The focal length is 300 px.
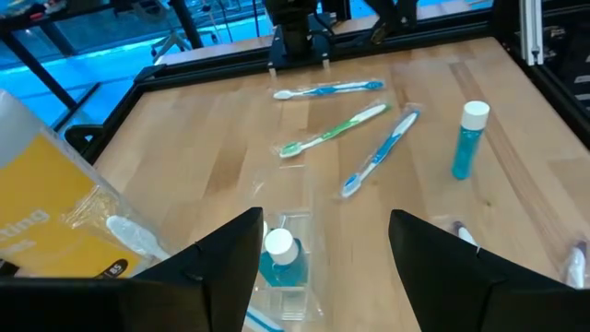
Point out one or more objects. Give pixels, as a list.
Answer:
- clear toothbrushing station [288, 278]

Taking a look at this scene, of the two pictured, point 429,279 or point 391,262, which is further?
point 391,262

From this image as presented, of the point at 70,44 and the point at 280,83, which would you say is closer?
the point at 280,83

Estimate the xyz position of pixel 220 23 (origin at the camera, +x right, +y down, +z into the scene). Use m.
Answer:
(-0.722, -1.365, 2.785)

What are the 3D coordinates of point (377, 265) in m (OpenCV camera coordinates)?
(0.080, 0.097, 0.299)

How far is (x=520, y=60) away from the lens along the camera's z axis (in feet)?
1.53

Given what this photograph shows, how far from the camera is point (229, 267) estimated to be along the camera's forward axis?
70 mm

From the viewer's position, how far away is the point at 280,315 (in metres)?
0.29

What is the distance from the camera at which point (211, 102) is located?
0.58m

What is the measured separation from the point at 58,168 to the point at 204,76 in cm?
42.6

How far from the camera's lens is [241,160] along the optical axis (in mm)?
449

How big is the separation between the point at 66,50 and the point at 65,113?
4.335 feet

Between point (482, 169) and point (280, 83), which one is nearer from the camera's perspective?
point (482, 169)

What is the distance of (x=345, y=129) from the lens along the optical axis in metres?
0.44

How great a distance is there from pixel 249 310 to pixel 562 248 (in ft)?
0.94

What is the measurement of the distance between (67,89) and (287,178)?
140.77 inches

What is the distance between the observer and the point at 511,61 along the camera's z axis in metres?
0.47

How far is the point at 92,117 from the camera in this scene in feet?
8.29
